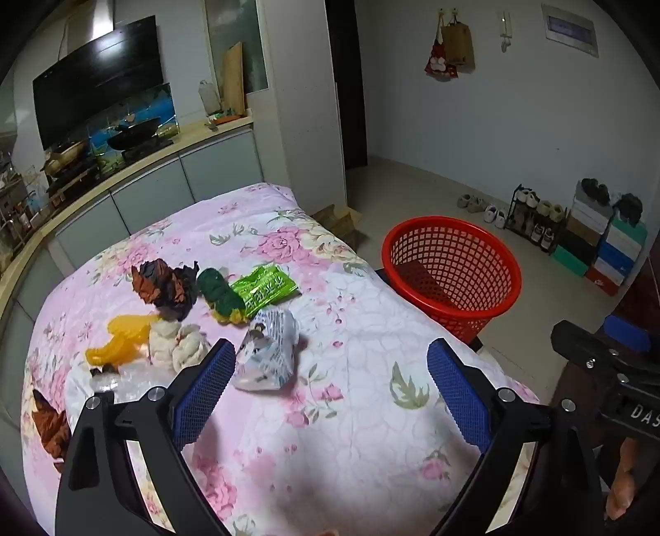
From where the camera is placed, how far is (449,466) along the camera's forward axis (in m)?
0.128

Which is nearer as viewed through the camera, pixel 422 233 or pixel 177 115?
pixel 422 233

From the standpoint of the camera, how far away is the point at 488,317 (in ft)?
0.797

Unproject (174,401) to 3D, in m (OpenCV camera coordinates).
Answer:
(-0.049, 0.040, 0.062)

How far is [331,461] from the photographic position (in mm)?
146

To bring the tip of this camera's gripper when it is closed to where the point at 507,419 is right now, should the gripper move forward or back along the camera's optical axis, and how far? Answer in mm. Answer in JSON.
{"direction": "back", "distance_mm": 79}

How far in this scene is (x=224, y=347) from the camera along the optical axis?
97 millimetres

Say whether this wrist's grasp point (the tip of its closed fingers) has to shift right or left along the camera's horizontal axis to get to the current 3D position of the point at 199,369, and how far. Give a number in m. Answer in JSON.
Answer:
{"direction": "left", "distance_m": 0.047}

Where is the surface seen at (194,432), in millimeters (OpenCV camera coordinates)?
(-45, 54, 65)

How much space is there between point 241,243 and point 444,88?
6.436 ft

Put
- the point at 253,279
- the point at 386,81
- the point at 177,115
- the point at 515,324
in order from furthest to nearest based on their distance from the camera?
the point at 386,81 > the point at 177,115 > the point at 515,324 > the point at 253,279

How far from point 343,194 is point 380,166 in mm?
1313

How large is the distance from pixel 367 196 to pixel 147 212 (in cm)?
150.5

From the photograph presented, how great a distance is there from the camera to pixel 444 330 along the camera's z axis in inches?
8.69

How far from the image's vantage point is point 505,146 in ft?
4.257

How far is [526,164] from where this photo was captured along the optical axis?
1238 millimetres

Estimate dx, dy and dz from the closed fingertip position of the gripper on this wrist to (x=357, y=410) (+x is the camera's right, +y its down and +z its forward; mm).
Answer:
(22, 70, 44)

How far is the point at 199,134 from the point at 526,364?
1.722m

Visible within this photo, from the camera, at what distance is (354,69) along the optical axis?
1.734 m

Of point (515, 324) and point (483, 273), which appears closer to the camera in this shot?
point (483, 273)

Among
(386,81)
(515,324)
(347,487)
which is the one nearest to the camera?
(347,487)

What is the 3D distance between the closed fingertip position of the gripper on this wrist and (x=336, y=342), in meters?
0.095

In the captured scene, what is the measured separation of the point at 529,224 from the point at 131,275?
1.908 m

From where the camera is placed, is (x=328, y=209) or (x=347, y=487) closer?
(x=347, y=487)

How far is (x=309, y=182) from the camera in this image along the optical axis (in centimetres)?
112.5

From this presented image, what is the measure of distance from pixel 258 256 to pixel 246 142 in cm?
101.8

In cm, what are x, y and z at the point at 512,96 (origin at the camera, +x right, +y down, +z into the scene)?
(120.7, -116.7, 102.3)
